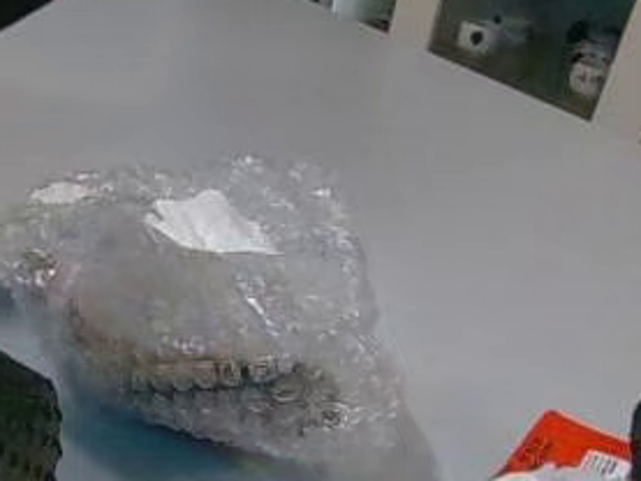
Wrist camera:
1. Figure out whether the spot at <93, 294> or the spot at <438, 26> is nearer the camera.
It's the spot at <93, 294>.
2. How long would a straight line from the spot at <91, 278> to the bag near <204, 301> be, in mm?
Close to 30 mm.
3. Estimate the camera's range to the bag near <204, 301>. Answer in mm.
The depth is 232 mm.
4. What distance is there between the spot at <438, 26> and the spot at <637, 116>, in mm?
Somewhere around 260 mm.
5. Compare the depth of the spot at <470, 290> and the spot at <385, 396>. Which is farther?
The spot at <470, 290> is further away.
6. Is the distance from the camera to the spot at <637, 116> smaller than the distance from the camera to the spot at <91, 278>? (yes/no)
No
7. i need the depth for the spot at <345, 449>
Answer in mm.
I'd estimate 217 mm.
